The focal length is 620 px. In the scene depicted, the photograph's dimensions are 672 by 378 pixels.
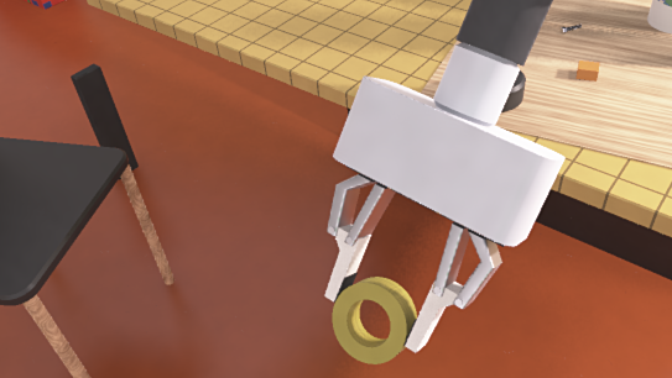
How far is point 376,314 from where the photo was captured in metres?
1.614

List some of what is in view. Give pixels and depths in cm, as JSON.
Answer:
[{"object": "block", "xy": [588, 71], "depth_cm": 81.2}]

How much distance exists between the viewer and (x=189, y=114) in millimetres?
2329

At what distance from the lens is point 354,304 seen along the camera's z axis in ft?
1.379

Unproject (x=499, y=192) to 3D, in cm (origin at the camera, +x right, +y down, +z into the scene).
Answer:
(9.1, 0.2, 34.5)

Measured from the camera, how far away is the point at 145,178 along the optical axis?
2079mm

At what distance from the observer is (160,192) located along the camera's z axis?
2.024m

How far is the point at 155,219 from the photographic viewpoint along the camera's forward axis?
193.4cm

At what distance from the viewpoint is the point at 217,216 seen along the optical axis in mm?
1921

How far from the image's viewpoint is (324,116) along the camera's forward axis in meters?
2.255

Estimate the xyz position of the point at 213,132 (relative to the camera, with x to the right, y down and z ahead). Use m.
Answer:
(-0.441, -0.202, 2.235)
